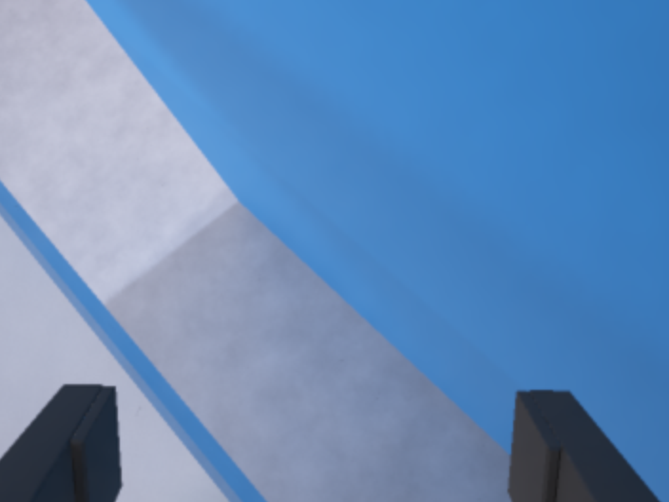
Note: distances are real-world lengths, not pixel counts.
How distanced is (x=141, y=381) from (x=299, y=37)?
7.29 inches

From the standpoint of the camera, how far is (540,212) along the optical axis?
0.885ft

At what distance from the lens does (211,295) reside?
1.216 metres

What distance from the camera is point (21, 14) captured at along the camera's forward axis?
1.568m

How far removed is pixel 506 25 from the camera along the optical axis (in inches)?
7.45

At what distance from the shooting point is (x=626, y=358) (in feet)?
1.069

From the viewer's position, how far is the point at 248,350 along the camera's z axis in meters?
1.167

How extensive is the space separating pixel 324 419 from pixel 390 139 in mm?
823

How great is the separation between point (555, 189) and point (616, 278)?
1.80 inches

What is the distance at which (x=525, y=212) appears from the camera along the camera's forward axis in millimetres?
281

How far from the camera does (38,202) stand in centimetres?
136.5

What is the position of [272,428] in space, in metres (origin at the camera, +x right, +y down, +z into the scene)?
(-0.095, 0.270, 1.113)

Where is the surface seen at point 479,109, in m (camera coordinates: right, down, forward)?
(0.048, -0.047, 0.241)

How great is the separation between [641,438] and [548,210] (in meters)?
0.212

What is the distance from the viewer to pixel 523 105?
216 mm

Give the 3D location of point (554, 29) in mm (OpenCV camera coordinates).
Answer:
(53, -54, 175)
